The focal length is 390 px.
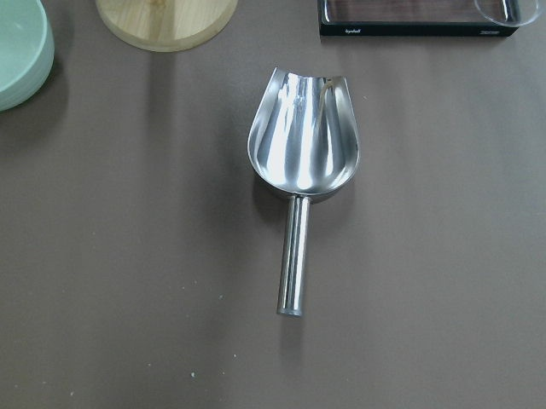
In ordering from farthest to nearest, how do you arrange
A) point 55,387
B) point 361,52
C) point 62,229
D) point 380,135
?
1. point 361,52
2. point 380,135
3. point 62,229
4. point 55,387

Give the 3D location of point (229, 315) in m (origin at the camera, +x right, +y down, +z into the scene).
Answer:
(-0.037, 0.095, 0.333)

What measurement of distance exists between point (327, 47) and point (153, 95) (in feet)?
0.600

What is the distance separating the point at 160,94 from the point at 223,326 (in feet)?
0.751

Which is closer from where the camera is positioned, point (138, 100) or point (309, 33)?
point (138, 100)

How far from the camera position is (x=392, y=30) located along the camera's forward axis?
1.337ft

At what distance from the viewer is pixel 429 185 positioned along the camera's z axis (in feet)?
1.214

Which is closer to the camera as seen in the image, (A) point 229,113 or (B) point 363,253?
(B) point 363,253

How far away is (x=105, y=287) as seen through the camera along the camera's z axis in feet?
1.103

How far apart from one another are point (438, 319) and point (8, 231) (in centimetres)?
38.2

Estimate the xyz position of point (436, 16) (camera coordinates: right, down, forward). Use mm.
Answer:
(167, -193, 406)

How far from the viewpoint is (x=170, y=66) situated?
396 mm

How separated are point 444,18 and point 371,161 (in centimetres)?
17.5

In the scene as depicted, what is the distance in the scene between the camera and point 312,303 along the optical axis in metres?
0.338

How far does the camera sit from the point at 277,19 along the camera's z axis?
1.361ft

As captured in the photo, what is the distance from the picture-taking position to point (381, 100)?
39.3 centimetres

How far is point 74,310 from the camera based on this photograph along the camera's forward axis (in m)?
0.330

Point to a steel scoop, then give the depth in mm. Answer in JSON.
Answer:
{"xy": [303, 152], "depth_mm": 350}
